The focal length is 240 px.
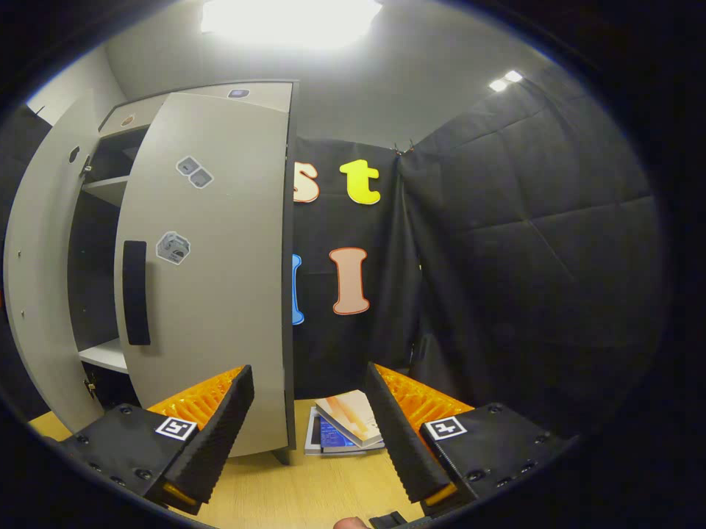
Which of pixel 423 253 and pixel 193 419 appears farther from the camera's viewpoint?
pixel 423 253

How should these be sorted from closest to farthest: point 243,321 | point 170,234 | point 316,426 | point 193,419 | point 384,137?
1. point 193,419
2. point 170,234
3. point 243,321
4. point 316,426
5. point 384,137

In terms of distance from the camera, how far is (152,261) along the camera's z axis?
0.775ft

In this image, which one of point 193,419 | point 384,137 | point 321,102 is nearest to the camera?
point 193,419

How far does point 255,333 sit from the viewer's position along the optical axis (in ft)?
1.10

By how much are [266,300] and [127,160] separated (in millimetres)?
629

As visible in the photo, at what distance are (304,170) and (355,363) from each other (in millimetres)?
1009

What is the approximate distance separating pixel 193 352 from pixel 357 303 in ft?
2.51

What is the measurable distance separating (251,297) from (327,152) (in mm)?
992

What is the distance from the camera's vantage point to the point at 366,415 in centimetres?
55.2

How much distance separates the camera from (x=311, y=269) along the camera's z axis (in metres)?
0.94

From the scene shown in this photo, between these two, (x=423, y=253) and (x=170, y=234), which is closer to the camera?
(x=170, y=234)

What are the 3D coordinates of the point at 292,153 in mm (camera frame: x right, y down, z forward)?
(-103, -235, 383)

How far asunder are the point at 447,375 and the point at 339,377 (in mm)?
478

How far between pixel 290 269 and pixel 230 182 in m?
0.19

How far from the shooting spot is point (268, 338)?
13.71 inches

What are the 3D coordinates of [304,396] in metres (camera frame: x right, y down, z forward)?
(-0.189, 0.665, 0.878)

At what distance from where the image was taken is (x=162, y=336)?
0.24 meters

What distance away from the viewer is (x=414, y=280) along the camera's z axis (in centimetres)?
104.8

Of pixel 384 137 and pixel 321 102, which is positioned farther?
pixel 384 137

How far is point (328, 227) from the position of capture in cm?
99.0

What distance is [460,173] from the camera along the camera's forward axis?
2.494ft

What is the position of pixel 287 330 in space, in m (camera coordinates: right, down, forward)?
(-0.107, 0.126, 0.369)
